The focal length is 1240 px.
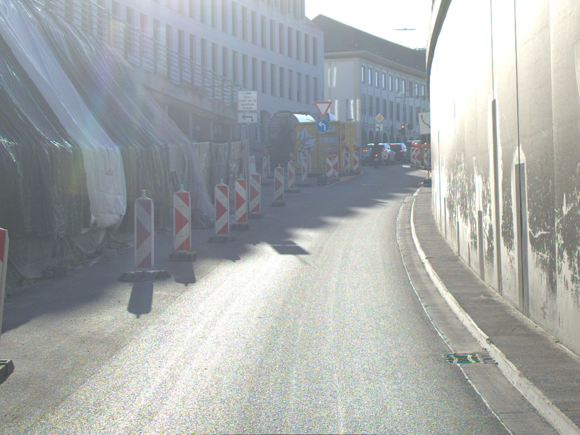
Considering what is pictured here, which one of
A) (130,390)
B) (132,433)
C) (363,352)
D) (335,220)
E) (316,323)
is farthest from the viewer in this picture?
(335,220)

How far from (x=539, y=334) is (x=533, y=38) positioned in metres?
2.95

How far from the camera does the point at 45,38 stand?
76.9ft

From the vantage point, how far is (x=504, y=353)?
1073 centimetres

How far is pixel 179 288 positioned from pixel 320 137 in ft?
158

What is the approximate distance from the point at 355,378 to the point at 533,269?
3622 millimetres

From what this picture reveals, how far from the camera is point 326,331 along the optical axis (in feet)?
42.0

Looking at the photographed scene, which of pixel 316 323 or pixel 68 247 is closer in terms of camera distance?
pixel 316 323

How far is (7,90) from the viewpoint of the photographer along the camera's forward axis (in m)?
17.6

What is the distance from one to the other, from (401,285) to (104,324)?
5561mm

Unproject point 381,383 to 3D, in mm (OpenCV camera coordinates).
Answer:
(712, 1289, 9717)

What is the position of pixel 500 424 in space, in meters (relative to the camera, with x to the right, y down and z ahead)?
(1.39, 1.36, 8.23)

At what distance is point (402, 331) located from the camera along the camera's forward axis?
1283 centimetres

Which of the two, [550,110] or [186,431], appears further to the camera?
[550,110]

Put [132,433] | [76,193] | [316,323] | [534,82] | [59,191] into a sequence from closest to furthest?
[132,433]
[534,82]
[316,323]
[59,191]
[76,193]

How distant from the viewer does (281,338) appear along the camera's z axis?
1228 cm

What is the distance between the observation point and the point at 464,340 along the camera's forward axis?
1209 cm

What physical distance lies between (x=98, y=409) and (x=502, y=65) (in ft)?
26.2

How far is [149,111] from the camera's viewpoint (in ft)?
96.4

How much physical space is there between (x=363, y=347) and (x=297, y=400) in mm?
2737

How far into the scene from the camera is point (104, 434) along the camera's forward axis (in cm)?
780

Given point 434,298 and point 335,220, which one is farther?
point 335,220

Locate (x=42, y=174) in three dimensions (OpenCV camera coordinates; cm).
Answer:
(-344, -59, 1725)
